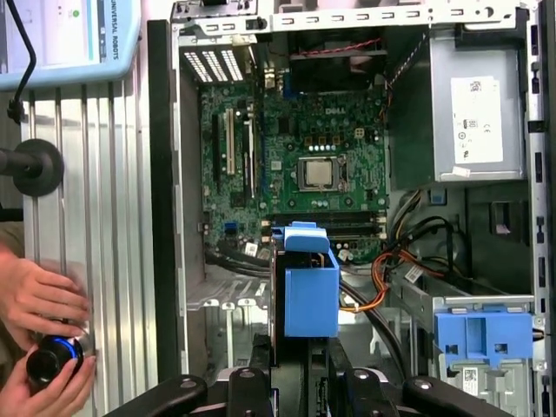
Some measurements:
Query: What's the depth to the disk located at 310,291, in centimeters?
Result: approx. 12.4 cm
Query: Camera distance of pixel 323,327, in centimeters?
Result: approx. 12.5 cm
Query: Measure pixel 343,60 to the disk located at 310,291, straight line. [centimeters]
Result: approx. 26.8 cm
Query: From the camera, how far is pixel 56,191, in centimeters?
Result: approx. 49.2 cm
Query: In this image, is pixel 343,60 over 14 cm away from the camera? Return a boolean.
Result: true
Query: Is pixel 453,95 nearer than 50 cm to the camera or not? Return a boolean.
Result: true
